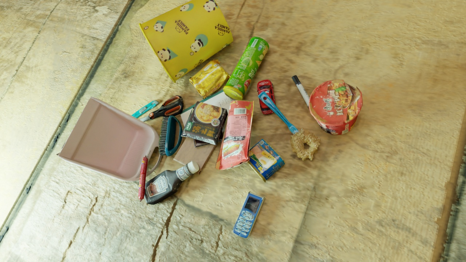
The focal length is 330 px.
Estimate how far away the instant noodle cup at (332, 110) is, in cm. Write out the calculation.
Edge pixels: (335, 79), (335, 134)
True size parallel to the image plane ≈ 15.3 cm
Size in pixels = 134 - 79 = 55 px
Distance = focal length · true size / size in pixels = 330 · 15.3 / 55 = 91.8 cm
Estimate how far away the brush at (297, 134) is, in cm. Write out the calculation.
Edge pixels: (258, 96), (318, 148)
True size parallel to the image plane ≈ 23.1 cm
Size in pixels = √((318 - 258)² + (148 - 96)²) = 79 px
Distance = focal length · true size / size in pixels = 330 · 23.1 / 79 = 96.5 cm
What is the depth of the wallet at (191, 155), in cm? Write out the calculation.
Edge pixels: (213, 145), (198, 173)
True size parallel to the image plane ≈ 10.4 cm
Size in pixels = √((213 - 198)² + (173 - 145)²) = 32 px
Distance = focal length · true size / size in pixels = 330 · 10.4 / 32 = 107.2 cm
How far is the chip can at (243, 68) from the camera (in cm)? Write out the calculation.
Edge pixels: (262, 38), (230, 97)
True size parallel to the image plane ≈ 22.2 cm
Size in pixels = √((262 - 230)² + (97 - 38)²) = 67 px
Distance = focal length · true size / size in pixels = 330 · 22.2 / 67 = 109.3 cm
